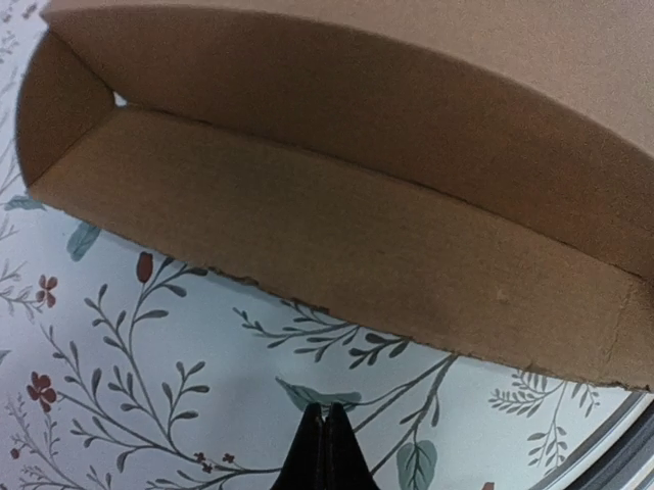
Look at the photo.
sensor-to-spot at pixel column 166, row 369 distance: 4 inches.
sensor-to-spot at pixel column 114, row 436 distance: 4 inches.
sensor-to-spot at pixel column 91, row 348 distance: 4 inches.
